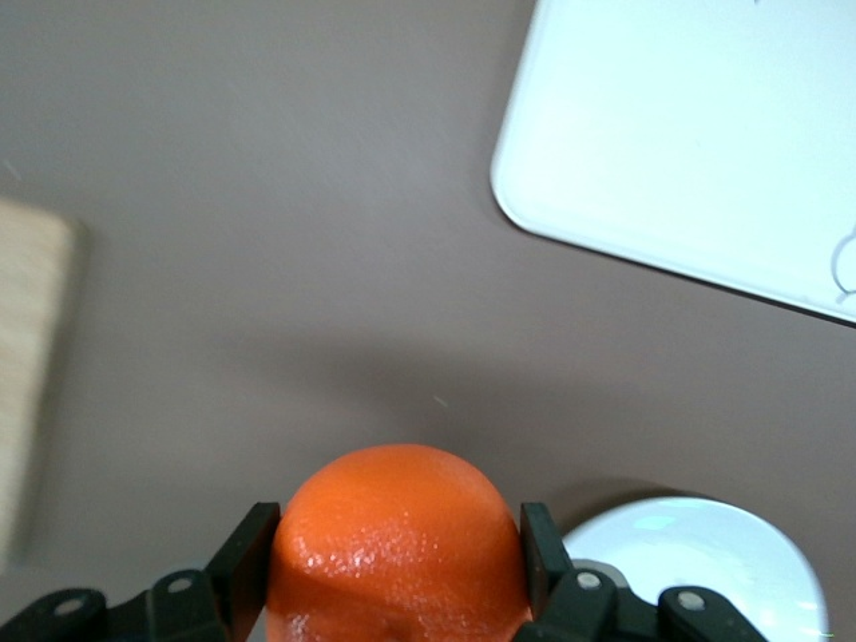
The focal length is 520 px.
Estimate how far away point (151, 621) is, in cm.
9.8
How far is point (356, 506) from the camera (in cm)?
13.5
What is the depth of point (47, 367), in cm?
33.5
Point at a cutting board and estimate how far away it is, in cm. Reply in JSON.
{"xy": [40, 244], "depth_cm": 31.9}
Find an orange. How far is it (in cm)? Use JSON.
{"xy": [396, 542], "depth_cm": 12.9}
